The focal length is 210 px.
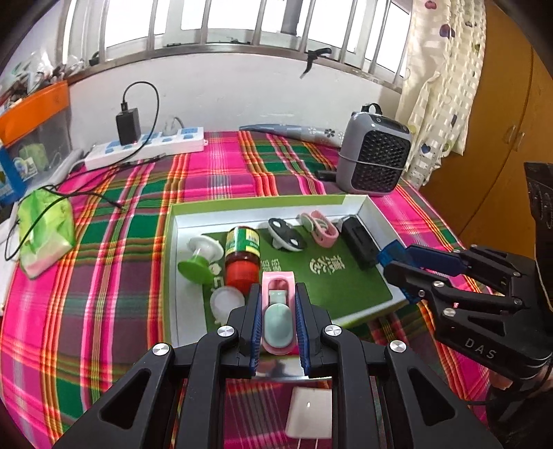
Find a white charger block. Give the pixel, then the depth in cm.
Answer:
[309, 416], 10.2 cm

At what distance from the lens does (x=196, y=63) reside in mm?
375

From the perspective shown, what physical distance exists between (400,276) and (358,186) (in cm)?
19.8

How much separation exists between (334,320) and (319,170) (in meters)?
0.252

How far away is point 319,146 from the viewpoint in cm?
44.8

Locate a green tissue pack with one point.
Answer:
(45,231)

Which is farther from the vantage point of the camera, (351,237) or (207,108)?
(207,108)

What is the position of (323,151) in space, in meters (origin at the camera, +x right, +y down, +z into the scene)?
(0.105, -0.183, 0.434)

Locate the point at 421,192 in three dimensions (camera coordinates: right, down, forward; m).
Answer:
(0.763, -0.221, 0.912)

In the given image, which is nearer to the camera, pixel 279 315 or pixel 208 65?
pixel 279 315

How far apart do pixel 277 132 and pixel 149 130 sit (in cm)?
34.6

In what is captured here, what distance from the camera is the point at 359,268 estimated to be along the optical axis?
0.718 ft

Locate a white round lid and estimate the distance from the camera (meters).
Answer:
[226,301], 0.155 meters

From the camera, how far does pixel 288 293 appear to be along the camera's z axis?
4.31 inches

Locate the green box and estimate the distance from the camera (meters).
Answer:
[256,203], 0.224 meters

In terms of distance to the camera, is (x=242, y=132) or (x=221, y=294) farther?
(x=242, y=132)

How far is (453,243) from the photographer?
0.285 m

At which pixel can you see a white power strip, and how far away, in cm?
(145, 149), 31.0 cm

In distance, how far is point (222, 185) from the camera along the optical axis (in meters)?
0.280

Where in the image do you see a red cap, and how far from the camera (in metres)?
(242,275), 0.161 metres

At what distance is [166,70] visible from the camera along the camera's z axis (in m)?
0.356

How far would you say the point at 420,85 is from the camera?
0.427 m

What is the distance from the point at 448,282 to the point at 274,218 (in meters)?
0.189
